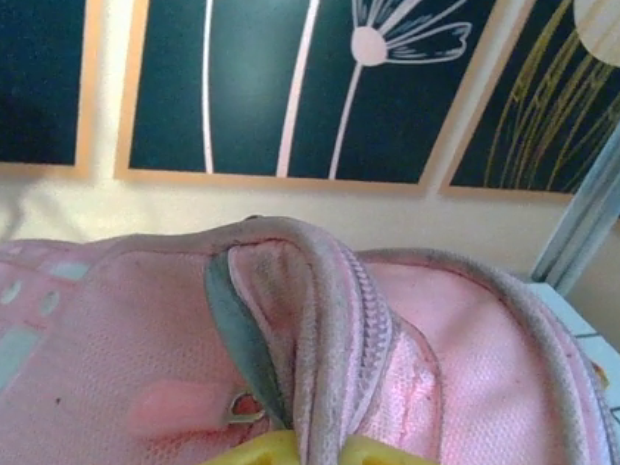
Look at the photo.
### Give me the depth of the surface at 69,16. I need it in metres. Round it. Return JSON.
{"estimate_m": 0.41}

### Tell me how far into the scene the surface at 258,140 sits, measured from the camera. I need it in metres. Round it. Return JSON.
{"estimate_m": 0.53}

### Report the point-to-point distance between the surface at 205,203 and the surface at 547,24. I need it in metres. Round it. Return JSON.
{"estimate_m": 0.38}

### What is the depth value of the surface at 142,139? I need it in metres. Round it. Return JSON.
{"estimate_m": 0.48}

